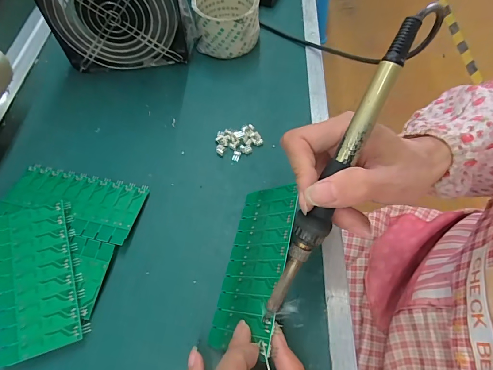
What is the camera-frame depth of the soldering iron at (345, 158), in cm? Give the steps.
Opposite edges: (435, 3), (266, 316)
True span parallel to the image plane: about 21.4 cm
Apparent span = sqrt((435 - 266)^2 + (316 - 3)^2) = 356 px
Focal length: about 320 px
Distance from the camera = focal length * true span / apparent span = 320 * 21.4 / 356 = 19.2 cm
